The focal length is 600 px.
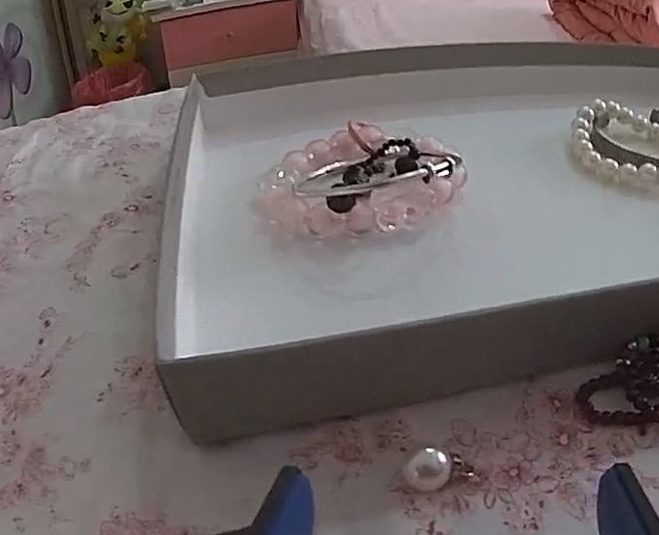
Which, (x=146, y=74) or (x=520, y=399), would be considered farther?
(x=146, y=74)

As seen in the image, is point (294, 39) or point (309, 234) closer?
point (309, 234)

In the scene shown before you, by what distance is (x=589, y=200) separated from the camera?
0.244 metres

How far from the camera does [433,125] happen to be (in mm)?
301

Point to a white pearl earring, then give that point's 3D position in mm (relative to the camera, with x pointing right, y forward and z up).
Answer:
(428, 469), at (24, 145, -51)

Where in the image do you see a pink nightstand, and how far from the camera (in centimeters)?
(231, 27), 178.3 centimeters

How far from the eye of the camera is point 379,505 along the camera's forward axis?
0.147m

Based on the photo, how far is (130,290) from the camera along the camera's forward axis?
226 mm

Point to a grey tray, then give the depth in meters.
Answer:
(461, 340), 0.154 meters

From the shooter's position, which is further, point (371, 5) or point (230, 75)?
point (371, 5)

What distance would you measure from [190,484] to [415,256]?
11.5cm

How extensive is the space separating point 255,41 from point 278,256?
1.758 metres

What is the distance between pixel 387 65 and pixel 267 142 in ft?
0.259

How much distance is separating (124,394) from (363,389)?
3.18 inches

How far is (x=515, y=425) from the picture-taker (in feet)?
0.529

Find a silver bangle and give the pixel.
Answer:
(363, 179)

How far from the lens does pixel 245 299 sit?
0.693 feet

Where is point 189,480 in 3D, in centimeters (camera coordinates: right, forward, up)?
(-4.1, 15.8, -5.8)

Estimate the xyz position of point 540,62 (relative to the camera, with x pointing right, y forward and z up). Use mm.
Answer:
(118, 324, 124)

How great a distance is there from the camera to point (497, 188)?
0.834ft

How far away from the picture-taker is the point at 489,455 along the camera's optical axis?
0.508ft
